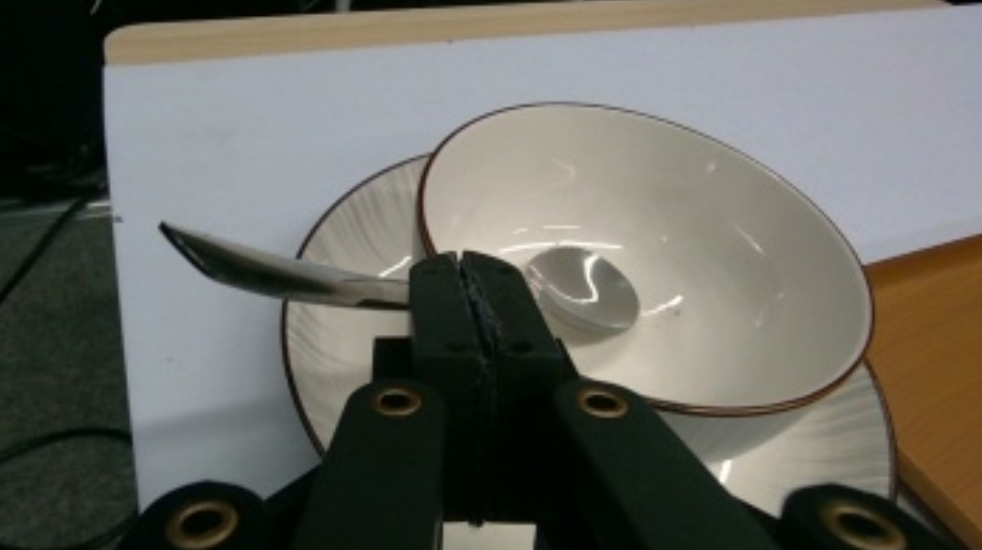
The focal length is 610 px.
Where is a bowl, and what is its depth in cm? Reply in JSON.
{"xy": [602, 179], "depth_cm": 20.3}
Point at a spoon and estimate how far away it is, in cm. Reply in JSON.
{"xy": [579, 286], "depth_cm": 19.0}
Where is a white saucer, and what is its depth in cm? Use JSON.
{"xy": [836, 449], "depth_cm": 17.8}
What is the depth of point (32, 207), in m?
1.172
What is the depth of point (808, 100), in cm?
38.8
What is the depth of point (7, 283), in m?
1.039
